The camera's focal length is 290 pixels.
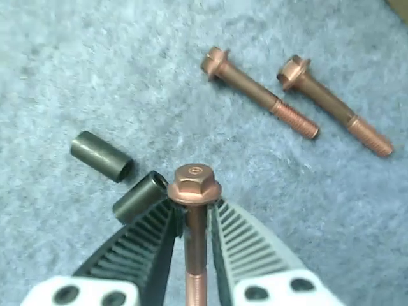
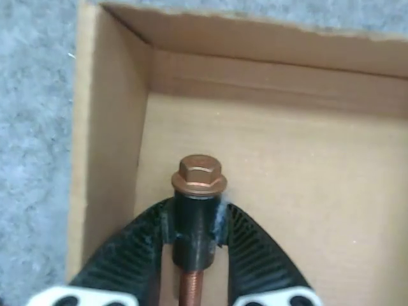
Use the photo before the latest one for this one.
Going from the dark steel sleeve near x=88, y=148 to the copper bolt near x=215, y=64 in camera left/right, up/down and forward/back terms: 7.5 centimeters to the right, 4.4 centimeters up and 2.0 centimeters back.
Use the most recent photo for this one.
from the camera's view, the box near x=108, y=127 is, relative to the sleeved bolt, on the left.
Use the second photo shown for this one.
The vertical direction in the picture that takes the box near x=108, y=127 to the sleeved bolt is down.
